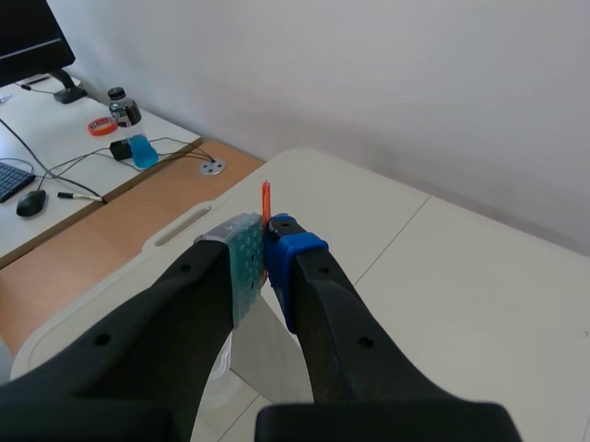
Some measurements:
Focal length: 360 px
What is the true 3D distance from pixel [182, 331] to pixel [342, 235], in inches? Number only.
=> 17.0
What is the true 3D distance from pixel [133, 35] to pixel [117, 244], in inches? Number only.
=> 25.6
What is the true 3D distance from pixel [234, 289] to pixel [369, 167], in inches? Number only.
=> 27.8
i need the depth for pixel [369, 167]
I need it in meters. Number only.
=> 0.780
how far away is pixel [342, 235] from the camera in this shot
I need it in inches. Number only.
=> 19.9
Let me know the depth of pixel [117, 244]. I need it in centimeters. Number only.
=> 83.9
